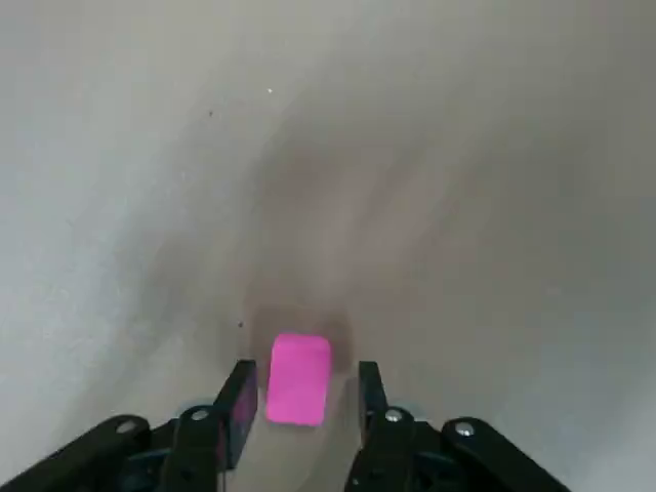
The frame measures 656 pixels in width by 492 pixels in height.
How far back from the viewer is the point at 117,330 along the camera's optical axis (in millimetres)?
160

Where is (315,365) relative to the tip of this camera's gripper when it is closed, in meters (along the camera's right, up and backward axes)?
(0.003, 0.007, 0.004)

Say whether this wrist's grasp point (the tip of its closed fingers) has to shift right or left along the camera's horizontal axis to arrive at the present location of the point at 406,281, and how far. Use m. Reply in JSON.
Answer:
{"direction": "right", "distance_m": 0.039}

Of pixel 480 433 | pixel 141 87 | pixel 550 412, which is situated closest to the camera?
pixel 480 433

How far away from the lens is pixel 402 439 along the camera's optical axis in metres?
0.096

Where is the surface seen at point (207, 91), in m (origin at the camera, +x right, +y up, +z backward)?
(-0.046, 0.060, -0.149)

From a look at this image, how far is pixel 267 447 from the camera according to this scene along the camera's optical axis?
0.168 metres

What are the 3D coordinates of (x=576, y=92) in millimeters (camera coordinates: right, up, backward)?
(95, 61, -152)

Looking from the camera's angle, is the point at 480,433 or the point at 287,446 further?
the point at 287,446

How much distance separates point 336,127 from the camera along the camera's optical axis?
0.500ft

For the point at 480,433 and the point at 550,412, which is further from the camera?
the point at 550,412

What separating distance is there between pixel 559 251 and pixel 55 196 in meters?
0.200

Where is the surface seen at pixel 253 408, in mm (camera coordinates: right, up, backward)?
(-28, -58, -145)

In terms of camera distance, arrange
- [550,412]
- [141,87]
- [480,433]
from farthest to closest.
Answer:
[550,412] > [141,87] > [480,433]

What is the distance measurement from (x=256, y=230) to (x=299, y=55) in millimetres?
68

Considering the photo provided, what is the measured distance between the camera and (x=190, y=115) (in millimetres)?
150

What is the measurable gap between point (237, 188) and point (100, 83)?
0.208 feet

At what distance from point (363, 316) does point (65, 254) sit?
0.397ft

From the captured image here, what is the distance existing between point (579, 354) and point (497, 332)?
0.121 ft

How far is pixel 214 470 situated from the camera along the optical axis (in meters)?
0.081

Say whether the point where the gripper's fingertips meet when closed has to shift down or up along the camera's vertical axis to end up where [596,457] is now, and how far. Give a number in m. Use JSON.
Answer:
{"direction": "down", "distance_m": 0.039}

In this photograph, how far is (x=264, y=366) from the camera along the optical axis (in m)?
0.164

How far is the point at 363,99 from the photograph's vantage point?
151mm

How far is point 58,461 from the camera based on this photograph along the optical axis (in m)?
0.089

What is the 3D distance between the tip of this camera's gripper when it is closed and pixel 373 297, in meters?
0.042

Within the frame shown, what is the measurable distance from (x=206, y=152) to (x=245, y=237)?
36 millimetres
